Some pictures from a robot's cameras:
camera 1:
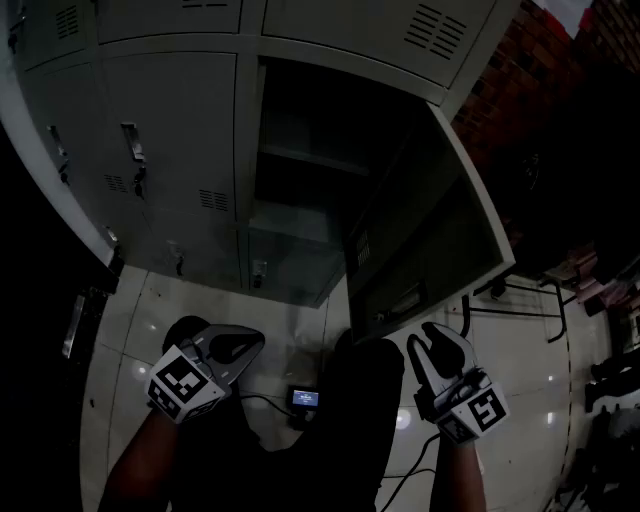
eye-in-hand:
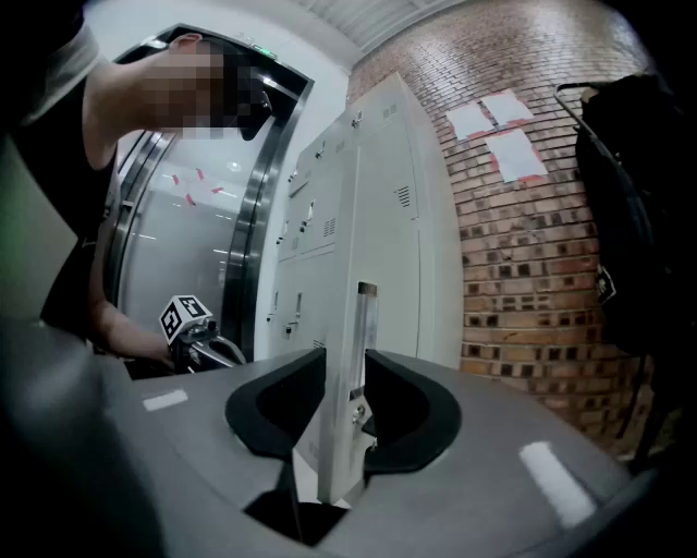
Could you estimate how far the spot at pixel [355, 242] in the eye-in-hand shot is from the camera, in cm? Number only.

51.8

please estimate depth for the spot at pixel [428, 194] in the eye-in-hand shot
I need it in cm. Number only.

36.0

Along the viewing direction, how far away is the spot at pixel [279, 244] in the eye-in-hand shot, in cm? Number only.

104.8

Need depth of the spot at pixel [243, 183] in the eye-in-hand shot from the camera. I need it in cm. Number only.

103.7

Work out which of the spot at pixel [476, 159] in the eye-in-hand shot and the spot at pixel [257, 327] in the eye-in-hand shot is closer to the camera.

spot at pixel [476, 159] in the eye-in-hand shot

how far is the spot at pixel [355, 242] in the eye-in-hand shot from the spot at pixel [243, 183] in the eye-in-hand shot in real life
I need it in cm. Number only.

114.2

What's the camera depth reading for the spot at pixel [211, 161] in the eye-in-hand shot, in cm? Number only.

91.5

